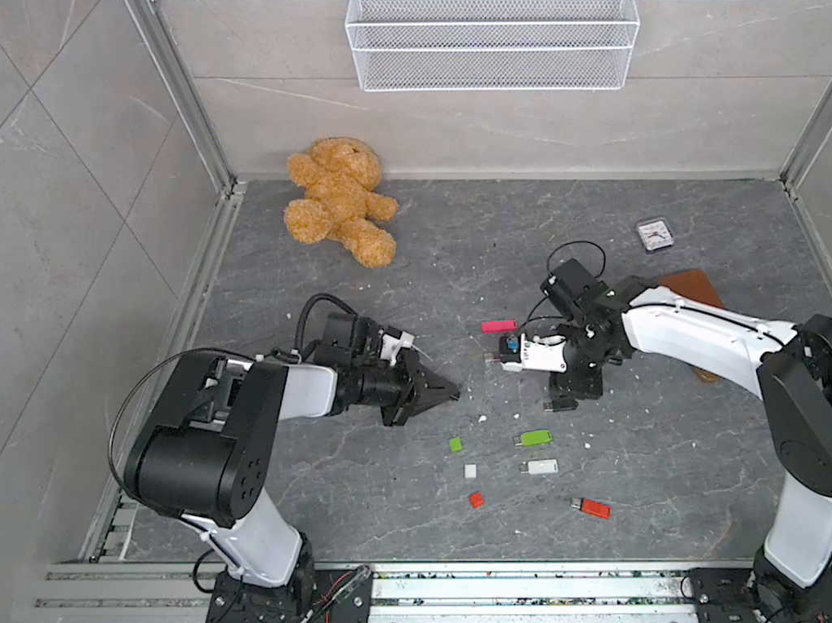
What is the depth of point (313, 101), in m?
1.12
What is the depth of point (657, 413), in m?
0.92
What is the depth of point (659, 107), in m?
1.14
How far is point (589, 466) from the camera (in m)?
0.86
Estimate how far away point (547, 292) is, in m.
0.78
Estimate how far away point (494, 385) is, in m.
0.94
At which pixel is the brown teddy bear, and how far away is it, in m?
(340, 176), 1.113 m
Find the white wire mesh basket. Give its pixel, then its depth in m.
(391, 46), 0.954 m
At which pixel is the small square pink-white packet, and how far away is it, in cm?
(656, 234), 111.2 cm
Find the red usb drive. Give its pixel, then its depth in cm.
(596, 509), 82.1 cm
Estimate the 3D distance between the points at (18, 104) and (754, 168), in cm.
127.3
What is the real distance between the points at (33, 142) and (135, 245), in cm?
25.7
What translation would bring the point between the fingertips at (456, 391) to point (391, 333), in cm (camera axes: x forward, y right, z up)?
2.2, -10.2, 8.2
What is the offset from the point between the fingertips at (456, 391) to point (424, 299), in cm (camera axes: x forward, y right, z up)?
15.0, -6.4, 12.0
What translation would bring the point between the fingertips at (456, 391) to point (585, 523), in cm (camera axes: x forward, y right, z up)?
-8.4, 18.0, -15.9
